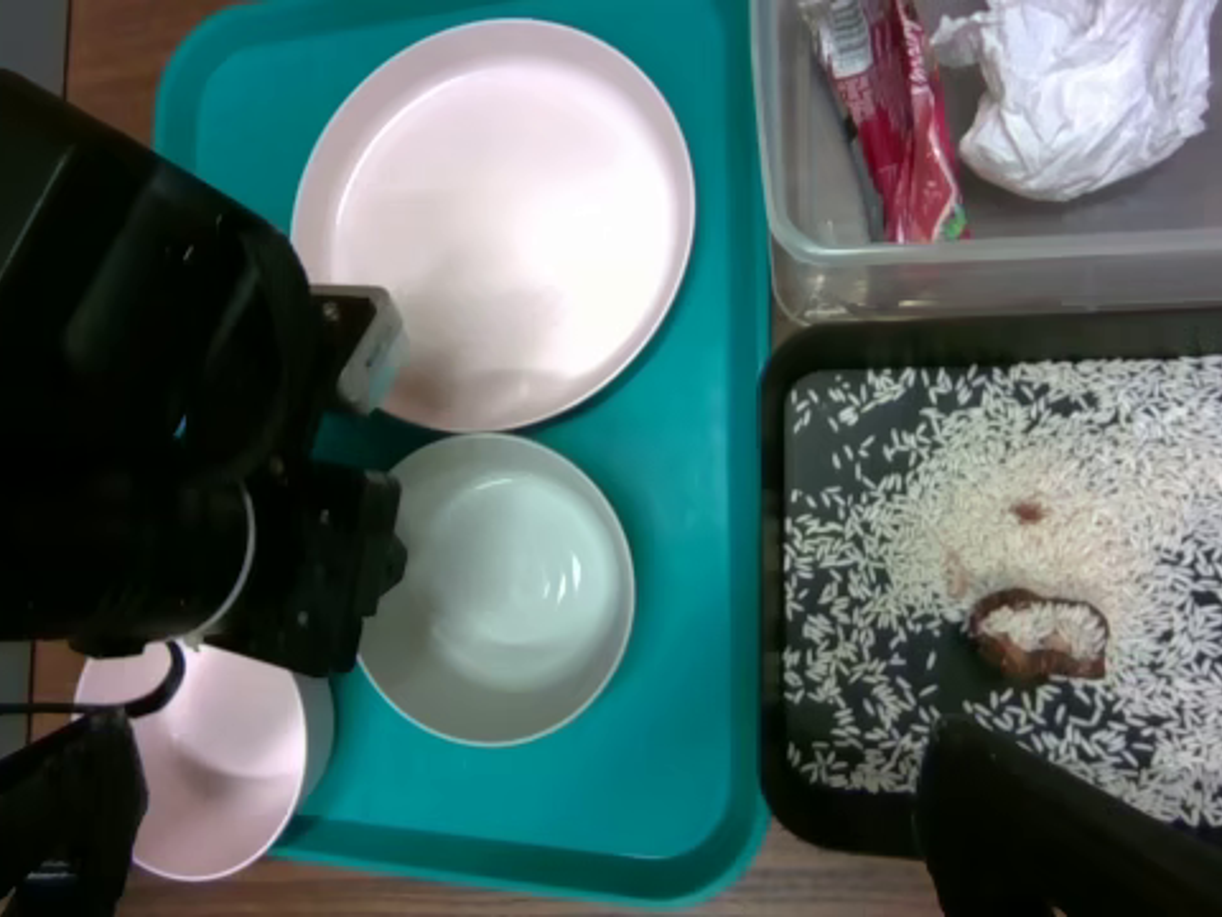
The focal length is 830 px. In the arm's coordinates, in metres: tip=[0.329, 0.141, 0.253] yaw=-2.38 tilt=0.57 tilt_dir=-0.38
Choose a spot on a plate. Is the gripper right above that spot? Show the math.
Plate: pixel (495, 199)
Where the gripper would land: (687, 593)
Gap right in the image: about -0.085 m
Gap up in the image: about 0.176 m
Image right, in the arm's axes = (cos(yaw), sin(yaw)) = (cos(-2.38), sin(-2.38)) = (-0.724, -0.690)
Image up, in the arm's axes = (-sin(yaw), cos(yaw)) = (0.690, -0.724)
Move = gap right * image right + gap up * image up = -0.085 * (-0.724, -0.690) + 0.176 * (0.690, -0.724) = (0.183, -0.069) m
New position = tip + move = (0.329, 0.141) + (0.183, -0.069) = (0.512, 0.072) m
Distance to move = sqrt(0.183^2 + (-0.069)^2) = 0.196 m
Lined up (within 0.02 m)? 0.196 >= 0.02, so no
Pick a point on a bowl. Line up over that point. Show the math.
Bowl: pixel (495, 638)
Where the gripper would land: (687, 593)
Gap right in the image: about -0.083 m
Gap up in the image: about -0.022 m
Image right, in the arm's axes = (cos(yaw), sin(yaw)) = (cos(-2.38), sin(-2.38)) = (-0.724, -0.690)
Image up, in the arm's axes = (-sin(yaw), cos(yaw)) = (0.690, -0.724)
Move = gap right * image right + gap up * image up = -0.083 * (-0.724, -0.690) + (-0.022) * (0.690, -0.724) = (0.045, 0.073) m
New position = tip + move = (0.329, 0.141) + (0.045, 0.073) = (0.374, 0.214) m
Distance to move = sqrt(0.045^2 + 0.073^2) = 0.086 m
Lined up before the move (within 0.02 m)? 0.086 >= 0.02, so no
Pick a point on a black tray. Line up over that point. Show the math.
Black tray: pixel (856, 824)
Where the gripper would land: (687, 593)
Gap right in the image: about 0.064 m
Gap up in the image: about -0.087 m
Image right, in the arm's axes = (cos(yaw), sin(yaw)) = (cos(-2.38), sin(-2.38)) = (-0.724, -0.690)
Image up, in the arm's axes = (-sin(yaw), cos(yaw)) = (0.690, -0.724)
Move = gap right * image right + gap up * image up = 0.064 * (-0.724, -0.690) + (-0.087) * (0.690, -0.724) = (-0.106, 0.019) m
New position = tip + move = (0.329, 0.141) + (-0.106, 0.019) = (0.223, 0.160) m
Distance to move = sqrt((-0.106)^2 + 0.019^2) = 0.108 m
Lined up before the move (within 0.02 m)? 0.108 >= 0.02, so no
